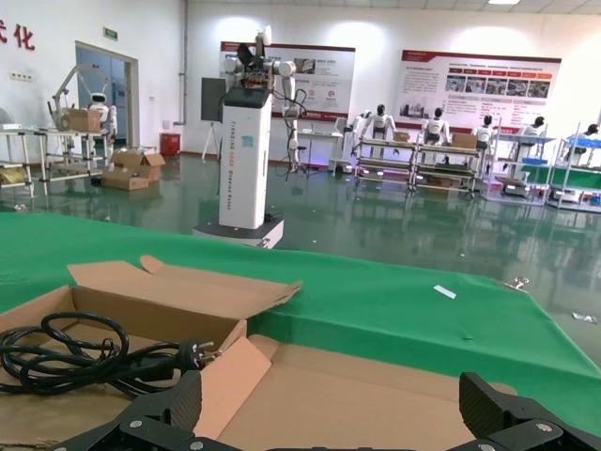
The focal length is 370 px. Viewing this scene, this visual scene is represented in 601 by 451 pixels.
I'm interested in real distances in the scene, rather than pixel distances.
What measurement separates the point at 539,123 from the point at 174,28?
6231 mm

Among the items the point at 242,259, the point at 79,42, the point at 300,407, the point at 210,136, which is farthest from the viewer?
the point at 210,136

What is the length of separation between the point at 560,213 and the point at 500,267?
2764 mm

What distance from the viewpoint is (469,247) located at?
11.160 ft

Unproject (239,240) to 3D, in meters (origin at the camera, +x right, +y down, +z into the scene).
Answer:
(-0.411, 0.081, 2.422)

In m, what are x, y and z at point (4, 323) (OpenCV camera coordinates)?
(-0.331, 0.106, 0.403)

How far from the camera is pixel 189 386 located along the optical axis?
141 millimetres

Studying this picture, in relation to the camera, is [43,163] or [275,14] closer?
[43,163]

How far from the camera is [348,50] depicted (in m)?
6.026

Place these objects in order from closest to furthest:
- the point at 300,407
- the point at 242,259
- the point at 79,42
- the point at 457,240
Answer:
the point at 300,407
the point at 242,259
the point at 457,240
the point at 79,42

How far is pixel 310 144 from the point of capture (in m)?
6.262

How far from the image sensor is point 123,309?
475 millimetres

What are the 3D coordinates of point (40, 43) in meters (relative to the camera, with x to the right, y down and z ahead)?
(-3.285, -2.310, 4.566)

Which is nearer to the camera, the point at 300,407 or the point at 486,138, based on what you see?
the point at 300,407

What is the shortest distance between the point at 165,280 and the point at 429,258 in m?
2.791

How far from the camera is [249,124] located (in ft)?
7.940

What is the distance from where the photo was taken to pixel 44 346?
432 mm

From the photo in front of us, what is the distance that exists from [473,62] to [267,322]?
6.543 meters

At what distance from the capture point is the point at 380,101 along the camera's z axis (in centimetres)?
616.9

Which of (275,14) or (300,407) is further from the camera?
(275,14)

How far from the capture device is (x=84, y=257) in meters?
0.699

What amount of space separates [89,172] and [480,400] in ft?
18.587

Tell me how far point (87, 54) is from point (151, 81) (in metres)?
1.093
